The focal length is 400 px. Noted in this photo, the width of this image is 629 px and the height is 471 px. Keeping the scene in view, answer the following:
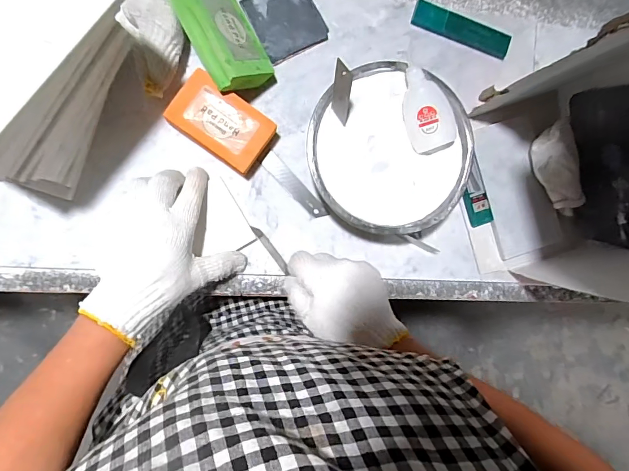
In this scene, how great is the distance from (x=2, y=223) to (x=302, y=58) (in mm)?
344

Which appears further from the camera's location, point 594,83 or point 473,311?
point 473,311

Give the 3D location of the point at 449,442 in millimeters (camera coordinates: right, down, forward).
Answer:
(64, 99, 192)

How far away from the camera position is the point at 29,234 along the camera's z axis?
39.7cm

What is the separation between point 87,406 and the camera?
311 millimetres

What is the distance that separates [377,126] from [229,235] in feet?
0.611

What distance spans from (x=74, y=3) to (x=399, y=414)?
324 millimetres

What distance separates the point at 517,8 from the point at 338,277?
39.9 cm

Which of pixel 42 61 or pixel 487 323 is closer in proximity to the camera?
pixel 42 61

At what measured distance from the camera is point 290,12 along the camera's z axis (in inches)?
16.67

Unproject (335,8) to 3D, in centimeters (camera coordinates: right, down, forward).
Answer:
(2.3, -24.9, 44.2)

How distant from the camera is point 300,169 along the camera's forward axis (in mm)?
437

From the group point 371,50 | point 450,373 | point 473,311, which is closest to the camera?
point 450,373

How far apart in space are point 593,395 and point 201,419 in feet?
5.660

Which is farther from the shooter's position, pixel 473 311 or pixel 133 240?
pixel 473 311

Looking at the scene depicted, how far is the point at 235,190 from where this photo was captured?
0.422 m

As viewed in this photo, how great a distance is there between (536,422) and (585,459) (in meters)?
0.038

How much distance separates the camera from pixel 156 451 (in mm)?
175

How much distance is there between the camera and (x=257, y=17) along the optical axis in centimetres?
42.0

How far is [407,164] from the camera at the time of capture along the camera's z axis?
41.3cm

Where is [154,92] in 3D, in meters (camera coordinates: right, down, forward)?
(-0.156, -0.140, 0.395)

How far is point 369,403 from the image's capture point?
20.8 cm

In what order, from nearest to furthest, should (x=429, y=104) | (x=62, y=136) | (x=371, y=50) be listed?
1. (x=62, y=136)
2. (x=429, y=104)
3. (x=371, y=50)
